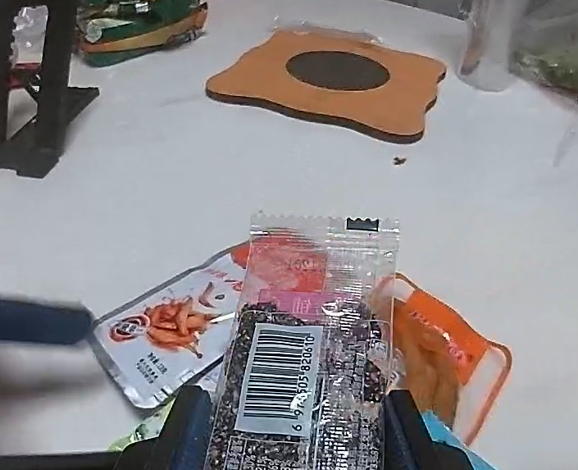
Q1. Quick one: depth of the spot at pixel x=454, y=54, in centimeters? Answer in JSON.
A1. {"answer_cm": 54.4}

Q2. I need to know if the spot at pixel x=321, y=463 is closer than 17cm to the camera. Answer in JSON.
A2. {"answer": true}

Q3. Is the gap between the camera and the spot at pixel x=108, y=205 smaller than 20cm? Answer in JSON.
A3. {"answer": false}

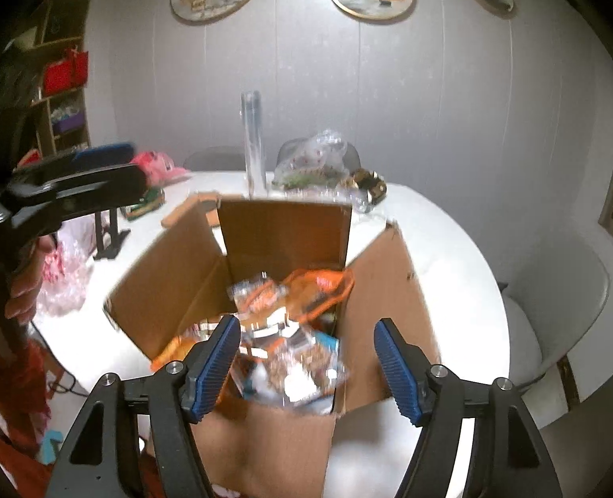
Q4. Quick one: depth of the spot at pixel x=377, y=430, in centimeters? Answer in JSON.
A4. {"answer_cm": 20.2}

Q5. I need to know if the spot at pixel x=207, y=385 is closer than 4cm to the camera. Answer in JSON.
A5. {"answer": false}

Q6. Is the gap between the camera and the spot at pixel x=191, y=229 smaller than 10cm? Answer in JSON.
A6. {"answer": false}

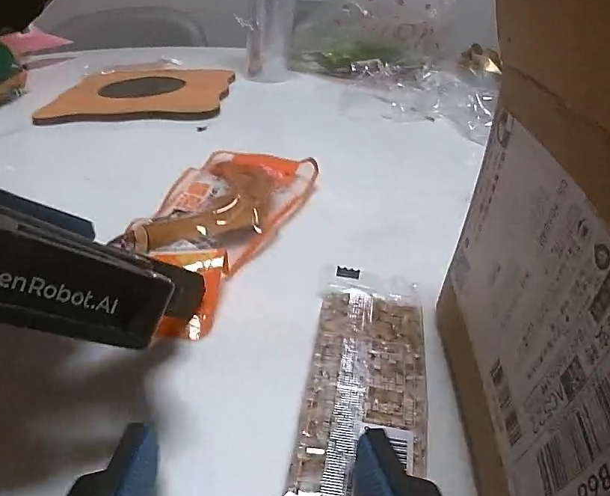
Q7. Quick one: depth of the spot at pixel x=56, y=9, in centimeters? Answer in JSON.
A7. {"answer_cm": 101.6}

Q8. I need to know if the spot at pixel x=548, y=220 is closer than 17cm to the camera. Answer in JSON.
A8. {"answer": true}

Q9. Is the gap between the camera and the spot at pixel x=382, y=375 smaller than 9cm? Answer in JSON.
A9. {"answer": false}

